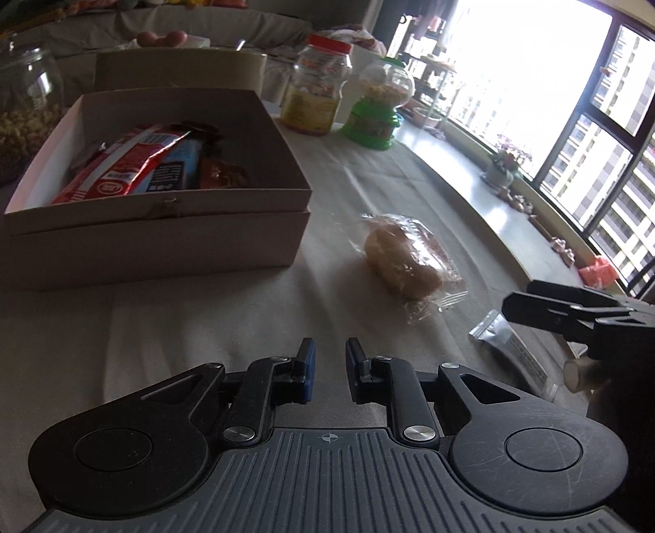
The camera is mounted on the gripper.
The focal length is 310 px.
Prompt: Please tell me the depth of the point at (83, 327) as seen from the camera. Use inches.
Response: It's 5.4 in away.

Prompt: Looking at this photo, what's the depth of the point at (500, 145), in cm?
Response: 226.1 cm from the camera.

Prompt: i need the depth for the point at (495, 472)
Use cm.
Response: It's roughly 4.4 cm from the lens.

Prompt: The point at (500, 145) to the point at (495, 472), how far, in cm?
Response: Just about 291.4 cm.

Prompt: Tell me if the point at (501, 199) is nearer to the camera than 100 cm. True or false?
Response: false

